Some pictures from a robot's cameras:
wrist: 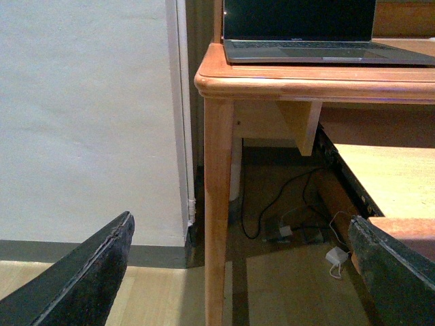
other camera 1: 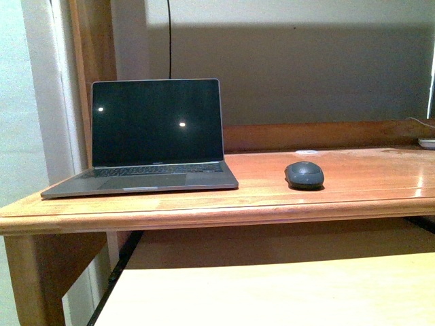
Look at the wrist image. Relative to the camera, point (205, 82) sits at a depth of 319 mm.
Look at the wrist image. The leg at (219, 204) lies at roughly 432 mm from the camera.
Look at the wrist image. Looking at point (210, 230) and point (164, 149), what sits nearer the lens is point (210, 230).
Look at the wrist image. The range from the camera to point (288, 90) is 309 mm.
